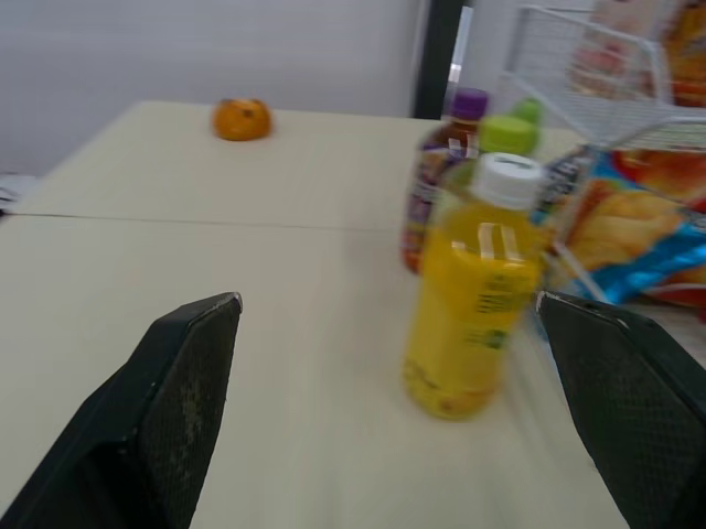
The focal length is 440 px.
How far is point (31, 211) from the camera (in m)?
0.404
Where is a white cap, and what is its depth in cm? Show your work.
Pixel: (505, 182)
Opposite edges: (476, 171), (537, 189)
Span in pixels = √((537 − 476)² + (189 − 171)²) = 64 px
True span ≈ 3.0 cm
Distance from the camera = focal length × true span ÷ span in pixels = 440 × 3.0 ÷ 64 = 20.6 cm
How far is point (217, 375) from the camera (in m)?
0.084
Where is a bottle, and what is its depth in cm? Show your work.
Pixel: (481, 254)
Opposite edges: (422, 276), (528, 296)
Span in pixels = √((528 − 422)² + (296 − 276)²) = 108 px
True span ≈ 5.3 cm
Distance from the camera = focal length × true span ÷ span in pixels = 440 × 5.3 ÷ 108 = 21.6 cm
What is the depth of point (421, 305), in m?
0.235
